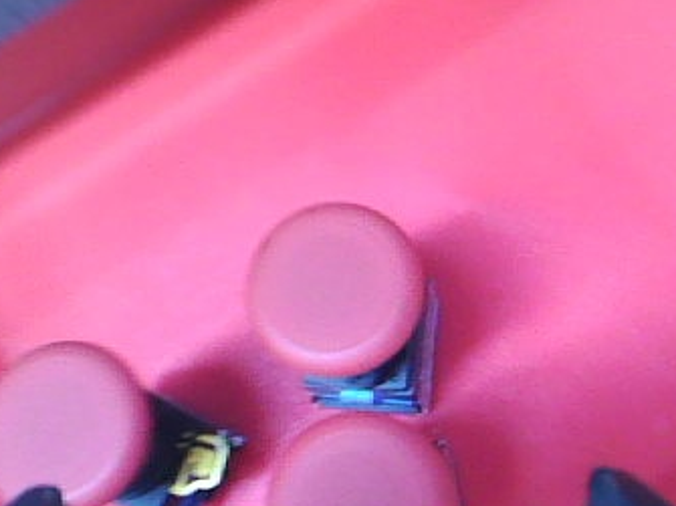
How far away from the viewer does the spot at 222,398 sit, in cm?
The depth is 28.5 cm.
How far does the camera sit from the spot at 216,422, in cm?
It's roughly 28.4 cm from the lens.
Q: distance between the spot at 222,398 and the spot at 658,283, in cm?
My estimate is 12.6 cm.
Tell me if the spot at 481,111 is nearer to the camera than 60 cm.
yes
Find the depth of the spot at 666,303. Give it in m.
Looks like 0.271 m.
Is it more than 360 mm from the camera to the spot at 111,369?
no
